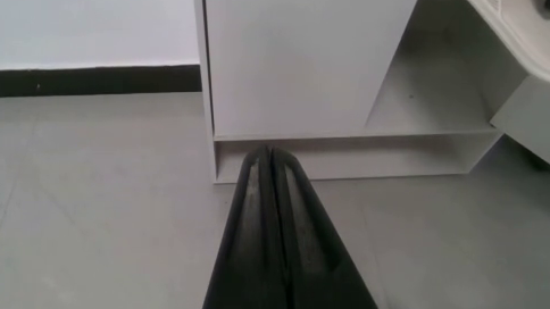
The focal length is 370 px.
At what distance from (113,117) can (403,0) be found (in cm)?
55.6

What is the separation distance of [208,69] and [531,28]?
1.029 feet

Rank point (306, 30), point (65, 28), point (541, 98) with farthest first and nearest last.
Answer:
point (65, 28), point (541, 98), point (306, 30)

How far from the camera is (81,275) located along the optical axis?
52.9 cm

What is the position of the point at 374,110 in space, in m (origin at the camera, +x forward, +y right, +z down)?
(0.603, 0.153, -0.067)

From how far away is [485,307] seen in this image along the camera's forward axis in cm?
56.6

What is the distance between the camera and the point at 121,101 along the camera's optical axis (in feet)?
2.432

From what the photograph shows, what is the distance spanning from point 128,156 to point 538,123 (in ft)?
2.109

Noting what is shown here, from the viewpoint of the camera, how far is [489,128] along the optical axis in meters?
0.598

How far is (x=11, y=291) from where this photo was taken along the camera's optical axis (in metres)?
0.503

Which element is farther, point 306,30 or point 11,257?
point 11,257

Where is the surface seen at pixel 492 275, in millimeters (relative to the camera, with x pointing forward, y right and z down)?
(600, 338, 190)

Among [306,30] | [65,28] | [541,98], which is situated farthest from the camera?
[65,28]

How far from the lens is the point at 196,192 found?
0.637 meters

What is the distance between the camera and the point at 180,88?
0.760m

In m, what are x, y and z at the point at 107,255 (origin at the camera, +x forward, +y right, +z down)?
(0.552, -0.265, 0.159)

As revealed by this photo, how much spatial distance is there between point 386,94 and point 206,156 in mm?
330

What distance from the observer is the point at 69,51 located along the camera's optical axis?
26.43 inches

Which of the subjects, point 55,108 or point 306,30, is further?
point 55,108

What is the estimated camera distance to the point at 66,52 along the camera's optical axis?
67.2cm

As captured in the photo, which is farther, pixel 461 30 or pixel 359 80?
pixel 461 30

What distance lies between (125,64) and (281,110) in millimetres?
374

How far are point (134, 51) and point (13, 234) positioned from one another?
38.8cm
